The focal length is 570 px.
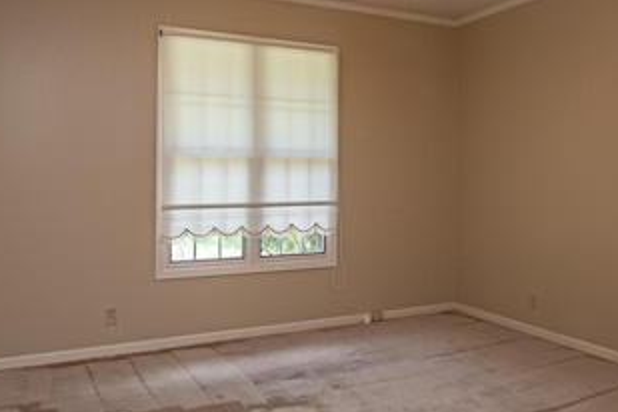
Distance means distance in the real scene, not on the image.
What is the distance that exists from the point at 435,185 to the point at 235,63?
2.15m

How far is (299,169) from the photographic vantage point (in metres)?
4.58

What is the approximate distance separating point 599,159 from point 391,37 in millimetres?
2020

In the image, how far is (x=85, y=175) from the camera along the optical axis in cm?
393

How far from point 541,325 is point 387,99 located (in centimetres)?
224

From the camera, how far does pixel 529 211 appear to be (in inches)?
179

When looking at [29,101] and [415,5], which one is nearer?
[29,101]

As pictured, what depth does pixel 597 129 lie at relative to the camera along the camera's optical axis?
3954 millimetres

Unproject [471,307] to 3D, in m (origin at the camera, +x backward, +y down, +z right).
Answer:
(-5.18, 0.90, 1.48)

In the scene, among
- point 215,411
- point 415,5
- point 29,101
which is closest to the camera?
point 215,411

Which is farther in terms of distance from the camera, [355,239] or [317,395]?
[355,239]

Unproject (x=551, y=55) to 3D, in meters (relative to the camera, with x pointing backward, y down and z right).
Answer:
(-4.27, -1.18, 1.88)

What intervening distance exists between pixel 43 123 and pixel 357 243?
2582mm

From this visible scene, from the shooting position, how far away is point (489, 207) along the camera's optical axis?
16.2 feet

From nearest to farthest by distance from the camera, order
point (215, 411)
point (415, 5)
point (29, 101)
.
point (215, 411)
point (29, 101)
point (415, 5)

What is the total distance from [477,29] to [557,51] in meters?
0.96

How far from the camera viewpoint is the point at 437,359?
3959 mm

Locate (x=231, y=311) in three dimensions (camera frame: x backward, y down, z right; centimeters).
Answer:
(-443, 79, -59)

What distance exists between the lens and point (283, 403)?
10.6 feet

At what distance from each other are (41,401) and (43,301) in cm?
78

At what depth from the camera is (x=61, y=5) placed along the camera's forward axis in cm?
378

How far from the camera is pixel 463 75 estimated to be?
17.0 feet

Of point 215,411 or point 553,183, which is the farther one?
point 553,183
